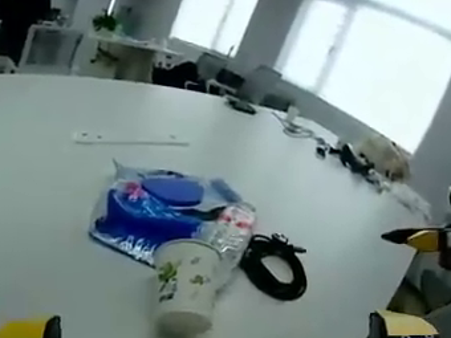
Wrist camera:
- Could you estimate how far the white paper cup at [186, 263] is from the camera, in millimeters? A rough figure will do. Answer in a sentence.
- Its depth is about 268 millimeters.
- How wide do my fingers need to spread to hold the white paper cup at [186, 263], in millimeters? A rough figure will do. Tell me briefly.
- About 54 millimeters across.
